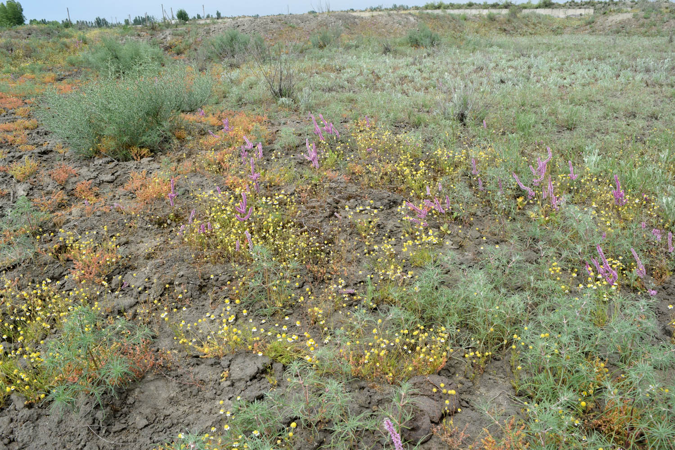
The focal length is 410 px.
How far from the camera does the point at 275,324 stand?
356 cm

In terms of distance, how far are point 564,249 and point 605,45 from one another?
17.6m

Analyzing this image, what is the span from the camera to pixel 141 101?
6.88m

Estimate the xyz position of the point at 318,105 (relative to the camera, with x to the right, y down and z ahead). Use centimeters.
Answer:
(-42, -261, 898)

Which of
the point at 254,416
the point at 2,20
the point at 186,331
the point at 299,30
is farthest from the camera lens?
the point at 2,20

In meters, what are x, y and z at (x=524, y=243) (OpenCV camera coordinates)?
(2.04, 0.20, 4.47)

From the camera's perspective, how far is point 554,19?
34.8 meters

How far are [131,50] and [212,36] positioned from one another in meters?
9.04

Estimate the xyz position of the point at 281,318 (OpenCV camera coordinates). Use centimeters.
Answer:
(-49, 83, 364)

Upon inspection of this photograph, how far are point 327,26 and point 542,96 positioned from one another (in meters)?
18.3

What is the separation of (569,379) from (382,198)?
3.10m

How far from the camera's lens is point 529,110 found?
26.7 ft

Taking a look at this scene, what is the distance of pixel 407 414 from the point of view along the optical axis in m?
2.62

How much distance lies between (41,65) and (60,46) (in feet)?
15.9

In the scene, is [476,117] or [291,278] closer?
[291,278]

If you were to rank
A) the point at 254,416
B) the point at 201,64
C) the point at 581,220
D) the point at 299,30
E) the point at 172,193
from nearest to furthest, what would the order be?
the point at 254,416
the point at 581,220
the point at 172,193
the point at 201,64
the point at 299,30

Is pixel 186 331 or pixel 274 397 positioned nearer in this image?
pixel 274 397

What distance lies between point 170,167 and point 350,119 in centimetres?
349

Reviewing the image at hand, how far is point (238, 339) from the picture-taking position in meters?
3.28

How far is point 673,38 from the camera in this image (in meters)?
18.9

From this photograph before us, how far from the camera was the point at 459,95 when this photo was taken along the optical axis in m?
7.70

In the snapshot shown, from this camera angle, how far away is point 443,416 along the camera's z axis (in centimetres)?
271

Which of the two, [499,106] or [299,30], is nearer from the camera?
[499,106]
